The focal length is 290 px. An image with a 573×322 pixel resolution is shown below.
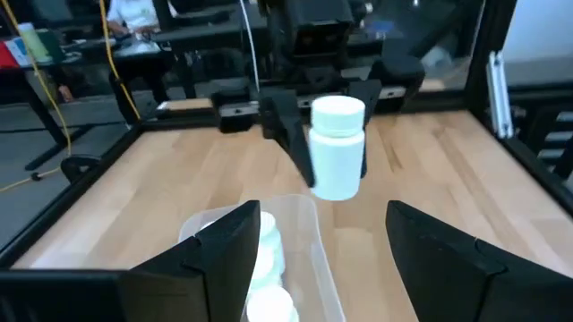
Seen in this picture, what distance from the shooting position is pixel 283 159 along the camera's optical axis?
1.718 ft

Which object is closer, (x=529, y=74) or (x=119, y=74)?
(x=529, y=74)

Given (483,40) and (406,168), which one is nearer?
(406,168)

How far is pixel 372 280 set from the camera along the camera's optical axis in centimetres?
31.0

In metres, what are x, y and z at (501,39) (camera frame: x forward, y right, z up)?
(0.510, 0.379, 0.221)

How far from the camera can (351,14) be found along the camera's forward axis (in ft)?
0.69

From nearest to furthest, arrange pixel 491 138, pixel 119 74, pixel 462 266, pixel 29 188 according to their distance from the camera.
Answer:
1. pixel 462 266
2. pixel 491 138
3. pixel 119 74
4. pixel 29 188

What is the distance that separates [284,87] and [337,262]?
20.8 centimetres

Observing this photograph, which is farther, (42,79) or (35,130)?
(35,130)

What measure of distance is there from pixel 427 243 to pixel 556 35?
725mm

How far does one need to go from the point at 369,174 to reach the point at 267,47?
60.1 cm

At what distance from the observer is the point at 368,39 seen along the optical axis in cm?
91.2

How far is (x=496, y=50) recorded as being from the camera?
1.702ft

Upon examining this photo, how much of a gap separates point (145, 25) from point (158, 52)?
1.795 feet

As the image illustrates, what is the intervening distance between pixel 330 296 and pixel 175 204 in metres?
0.28

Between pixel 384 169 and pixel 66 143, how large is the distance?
2948 millimetres

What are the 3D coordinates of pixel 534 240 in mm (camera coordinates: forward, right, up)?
(328, 280, -87)

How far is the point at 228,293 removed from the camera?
0.240ft

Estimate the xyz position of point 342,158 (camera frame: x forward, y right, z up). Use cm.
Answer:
(20.2, 3.7, 0.4)

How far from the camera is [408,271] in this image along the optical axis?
88 millimetres

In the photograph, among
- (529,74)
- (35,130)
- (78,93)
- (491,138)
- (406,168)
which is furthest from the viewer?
(78,93)

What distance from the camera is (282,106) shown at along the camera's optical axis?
0.763 feet

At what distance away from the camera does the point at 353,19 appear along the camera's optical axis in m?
0.21
